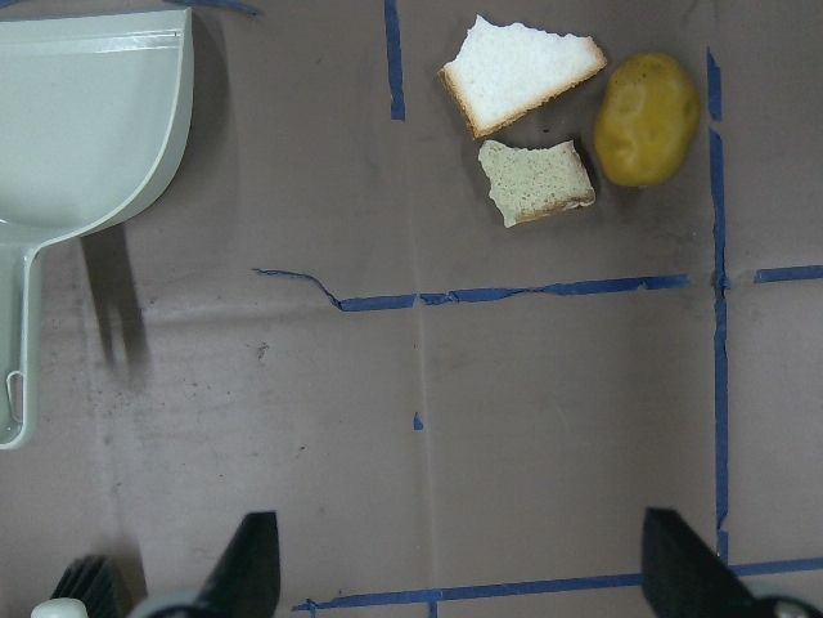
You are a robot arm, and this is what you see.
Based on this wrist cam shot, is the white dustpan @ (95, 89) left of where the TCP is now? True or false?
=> true
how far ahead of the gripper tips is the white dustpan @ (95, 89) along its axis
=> 29.9 cm
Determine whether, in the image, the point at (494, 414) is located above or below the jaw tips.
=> above
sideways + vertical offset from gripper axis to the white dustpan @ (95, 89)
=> 24.7 cm to the left, 18.7 cm up
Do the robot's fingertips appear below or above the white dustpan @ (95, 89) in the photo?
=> below
